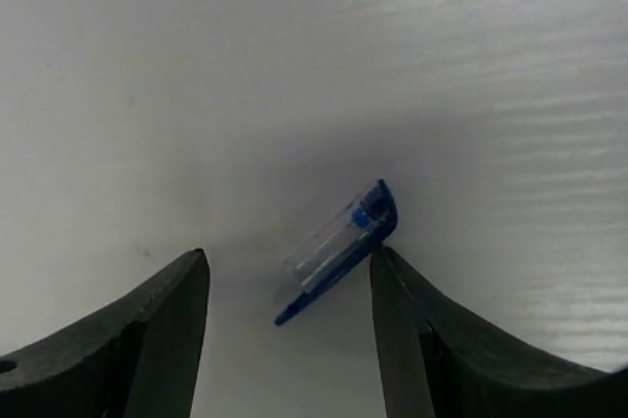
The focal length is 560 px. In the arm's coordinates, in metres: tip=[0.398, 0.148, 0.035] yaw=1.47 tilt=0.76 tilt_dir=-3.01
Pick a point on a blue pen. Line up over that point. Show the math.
Blue pen: pixel (367, 221)
Where the gripper would land: (294, 255)
Gap right in the image ≈ 0.020 m
Gap up in the image ≈ 0.010 m
Image right, in the arm's axes = (cos(yaw), sin(yaw)) = (cos(1.47), sin(1.47)) = (0.101, 0.995)
Image up, in the arm's axes = (-sin(yaw), cos(yaw)) = (-0.995, 0.101)
Move = gap right * image right + gap up * image up = 0.020 * (0.101, 0.995) + 0.010 * (-0.995, 0.101) = (-0.008, 0.021) m
Goal = tip + move = (0.398, 0.148) + (-0.008, 0.021) = (0.390, 0.169) m
Length of the move = sqrt((-0.008)^2 + 0.021^2) = 0.022 m
Lined up already (within 0.02 m)? 0.022 >= 0.02, so no
